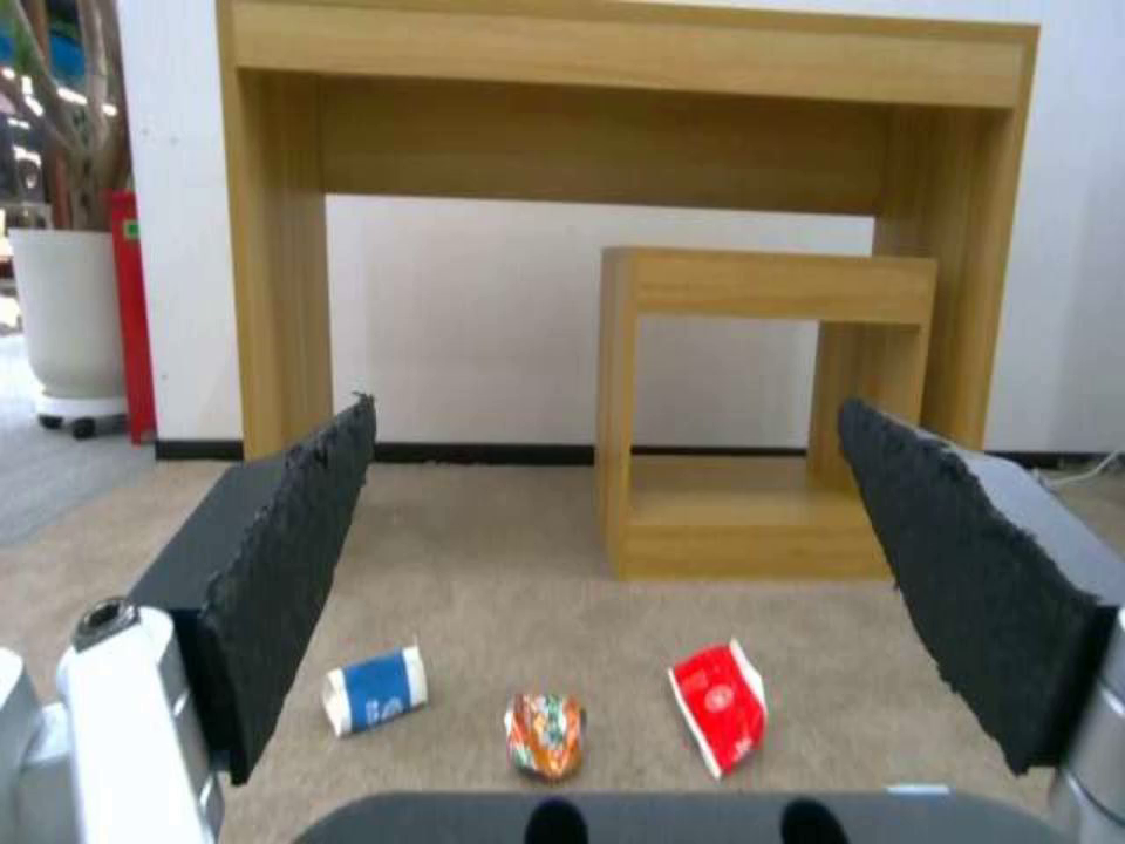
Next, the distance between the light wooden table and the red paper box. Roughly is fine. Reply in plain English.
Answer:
Looks like 28 inches.
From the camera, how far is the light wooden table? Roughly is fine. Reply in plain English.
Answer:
I'd say 35 inches.
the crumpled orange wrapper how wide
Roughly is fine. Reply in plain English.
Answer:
Somewhere near 3 inches.
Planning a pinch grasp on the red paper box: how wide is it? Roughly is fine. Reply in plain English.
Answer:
I'd put it at 4 inches.
